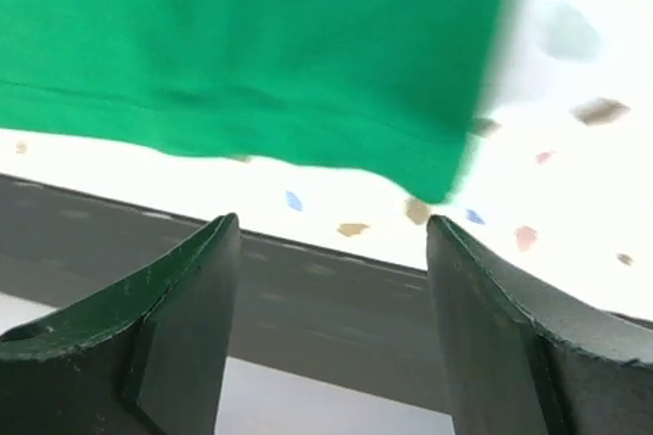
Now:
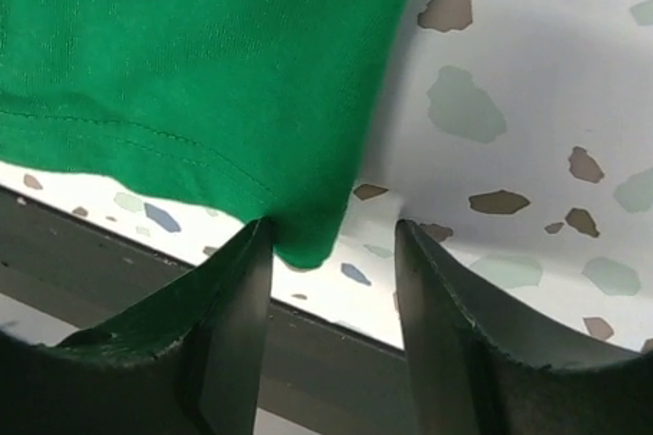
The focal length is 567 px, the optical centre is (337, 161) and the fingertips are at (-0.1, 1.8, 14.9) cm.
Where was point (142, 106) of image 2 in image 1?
[303, 88]
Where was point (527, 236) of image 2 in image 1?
[624, 137]
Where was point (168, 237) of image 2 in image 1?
[293, 219]
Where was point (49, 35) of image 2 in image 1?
[230, 34]
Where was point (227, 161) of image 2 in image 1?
[374, 120]
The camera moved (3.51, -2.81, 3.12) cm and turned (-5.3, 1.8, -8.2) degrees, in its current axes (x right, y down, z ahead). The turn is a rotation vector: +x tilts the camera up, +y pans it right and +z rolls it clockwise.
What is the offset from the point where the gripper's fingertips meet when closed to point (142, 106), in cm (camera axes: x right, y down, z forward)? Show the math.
Same point in image 1: (303, 88)
Lens distortion: small
Corrected for the turn = (303, 88) rotated by (5.3, -1.8, 8.2) degrees = (299, 28)
Disparity in x = 299 - 142 = 157 px
Pixels from centre = 299 - 337 = -38 px
Depth = (focal length * move right - pixels from centre * move ahead) / disparity = (567 * 3.51 - (-38) * 3.12) / 157 = (1990.17 - (-118.56)) / 157 = 2108.73 / 157 = 13.4 cm
Right of the camera = (x - centre x) * depth / focal length = (142 - 337) * 13.4 / 567 = -4.6 cm
Down from the camera = (y - centre y) * depth / focal length = (106 - 161) * 13.4 / 567 = -1.3 cm
From the fingertips = (right, down, depth) - fingertips = (-4.6, -1.3, 13.4) - (-0.1, 1.8, 14.9) = (-4.5, -3.1, -1.5) cm
Would closing now pinch that exact spot? no
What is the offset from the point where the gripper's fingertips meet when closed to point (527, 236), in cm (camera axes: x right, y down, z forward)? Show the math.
Same point in image 1: (624, 137)
Lens distortion: small
Corrected for the turn = (624, 137) rotated by (5.3, -1.8, 8.2) degrees = (608, 125)
Disparity in y = 125 - 236 = -111 px
Pixels from centre = 125 - 161 = -36 px
Depth = (focal length * move down - pixels from centre * move ahead) / disparity = (567 * (-2.81) - (-36) * 3.12) / (-111) = (-1593.27 - (-112.32)) / (-111) = -1480.95 / (-111) = 13.3 cm
Right of the camera = (x - centre x) * depth / focal length = (527 - 337) * 13.3 / 567 = 4.5 cm
Down from the camera = (y - centre y) * depth / focal length = (236 - 161) * 13.3 / 567 = 1.8 cm
From the fingertips = (right, down, depth) - fingertips = (4.5, 1.8, 13.3) - (-0.1, 1.8, 14.9) = (4.6, 0.0, -1.6) cm
Would closing now pinch that exact spot? maybe
